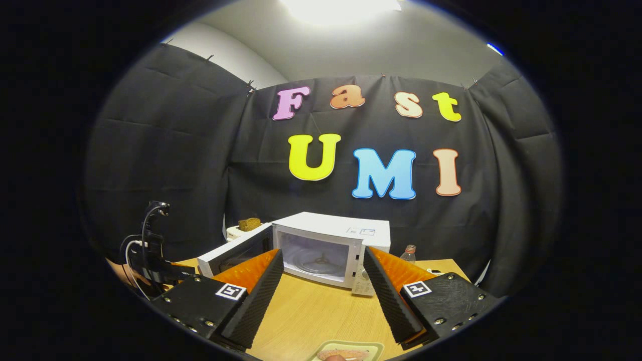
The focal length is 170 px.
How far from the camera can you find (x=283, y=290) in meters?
0.41

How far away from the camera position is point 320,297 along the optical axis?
39.1 cm

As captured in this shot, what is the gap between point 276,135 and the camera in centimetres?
102.7

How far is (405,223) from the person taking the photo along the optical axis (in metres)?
0.76

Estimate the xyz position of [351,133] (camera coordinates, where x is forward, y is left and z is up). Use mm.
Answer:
(879, -177, 338)

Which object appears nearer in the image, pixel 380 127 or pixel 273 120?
pixel 380 127

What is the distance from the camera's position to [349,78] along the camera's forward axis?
903 millimetres

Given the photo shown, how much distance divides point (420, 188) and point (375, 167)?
0.28 metres

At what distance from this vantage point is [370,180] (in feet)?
2.74

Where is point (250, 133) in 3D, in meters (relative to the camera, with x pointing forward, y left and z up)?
(1.110, 0.550, 0.449)

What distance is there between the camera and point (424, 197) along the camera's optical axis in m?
0.73

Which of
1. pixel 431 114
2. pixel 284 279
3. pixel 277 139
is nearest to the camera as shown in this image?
pixel 284 279

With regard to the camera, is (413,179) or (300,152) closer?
(413,179)

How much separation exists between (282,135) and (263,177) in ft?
1.15

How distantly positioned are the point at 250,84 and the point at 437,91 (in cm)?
169.5

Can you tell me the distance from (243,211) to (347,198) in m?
0.75

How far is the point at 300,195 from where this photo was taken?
95.4 centimetres

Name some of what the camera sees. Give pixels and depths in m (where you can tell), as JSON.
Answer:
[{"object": "microwave", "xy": [331, 250]}, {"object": "bottle", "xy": [409, 252], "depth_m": 0.399}]
